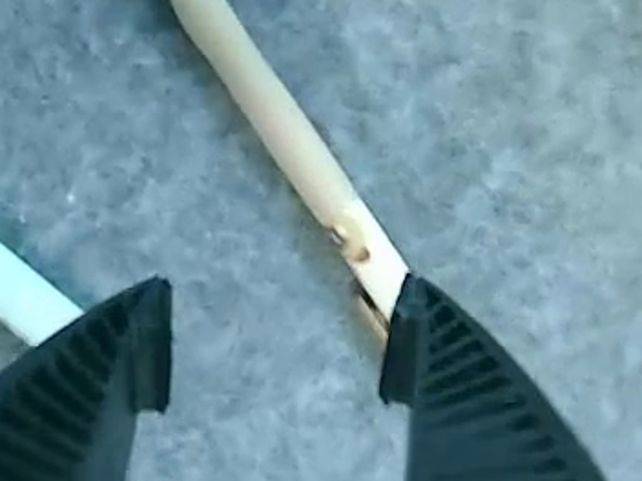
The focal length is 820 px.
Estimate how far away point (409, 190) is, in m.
0.190
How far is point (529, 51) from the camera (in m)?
0.196
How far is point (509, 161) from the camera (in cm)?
19.5
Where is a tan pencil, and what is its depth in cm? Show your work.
Pixel: (269, 115)
Edges: (265, 145), (307, 118)
Span in the image = sqrt((307 - 265)^2 + (145 - 118)^2) = 50 px
Actual span: about 1.1 cm
Depth = focal length * actual span / span in the image = 820 * 1.1 / 50 = 18.0 cm
